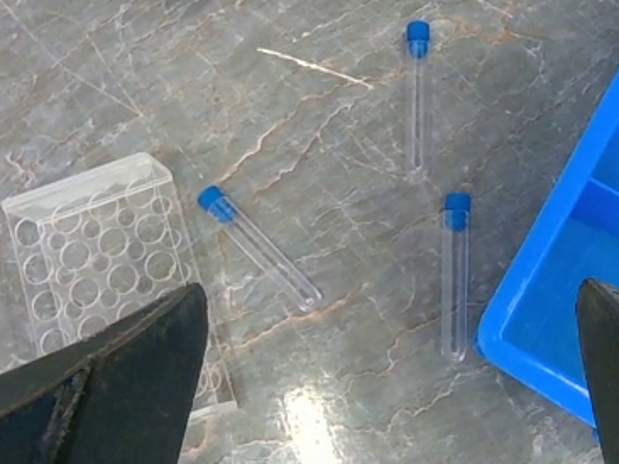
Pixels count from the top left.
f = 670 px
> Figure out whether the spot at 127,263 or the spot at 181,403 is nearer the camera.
spot at 181,403
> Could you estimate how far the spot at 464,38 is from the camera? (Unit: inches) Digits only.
14.2
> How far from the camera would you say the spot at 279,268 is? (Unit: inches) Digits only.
13.8
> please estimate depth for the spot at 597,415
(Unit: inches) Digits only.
5.1
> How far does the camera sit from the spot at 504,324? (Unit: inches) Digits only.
9.6
